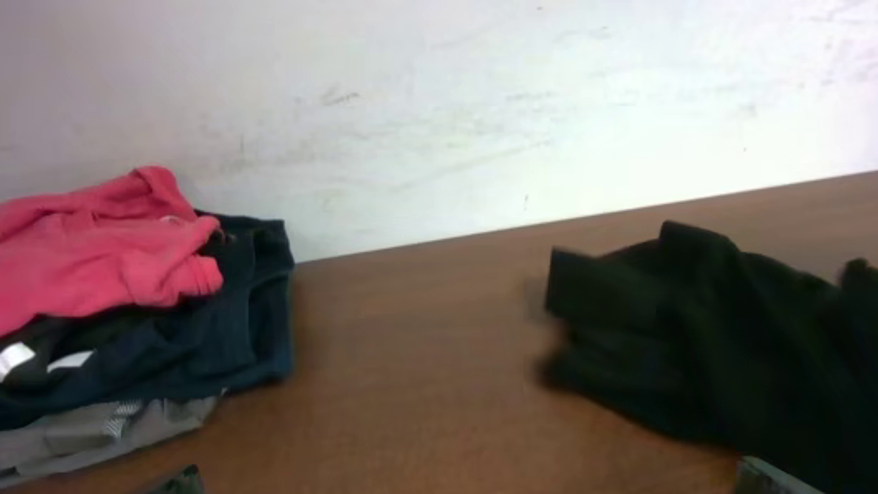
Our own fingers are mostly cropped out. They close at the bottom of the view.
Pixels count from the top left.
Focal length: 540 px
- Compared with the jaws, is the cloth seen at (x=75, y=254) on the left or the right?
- Left.
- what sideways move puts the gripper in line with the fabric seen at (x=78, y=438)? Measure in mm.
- Left 258 mm.
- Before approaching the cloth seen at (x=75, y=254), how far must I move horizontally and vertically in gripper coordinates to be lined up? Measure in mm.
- Left 285 mm; down 67 mm.
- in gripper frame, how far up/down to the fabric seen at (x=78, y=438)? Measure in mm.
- Down 163 mm.
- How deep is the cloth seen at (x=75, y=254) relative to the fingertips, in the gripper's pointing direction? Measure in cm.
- 28.5 cm.
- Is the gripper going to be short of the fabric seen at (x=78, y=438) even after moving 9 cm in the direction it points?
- Yes.
